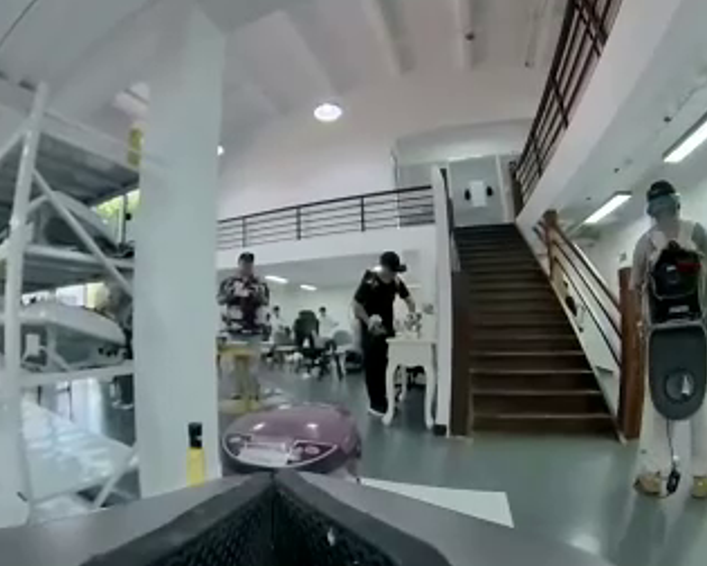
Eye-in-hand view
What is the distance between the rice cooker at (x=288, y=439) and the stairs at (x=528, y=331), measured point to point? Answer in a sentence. Between the rice cooker at (x=288, y=439) and the stairs at (x=528, y=331), the distance is 3.77 metres.
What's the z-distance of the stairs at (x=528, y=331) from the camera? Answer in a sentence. The distance from the camera to the stairs at (x=528, y=331) is 3.70 metres.
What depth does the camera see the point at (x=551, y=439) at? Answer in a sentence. In camera coordinates, the point at (x=551, y=439) has a depth of 2.38 metres.
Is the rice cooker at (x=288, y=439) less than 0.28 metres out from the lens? no
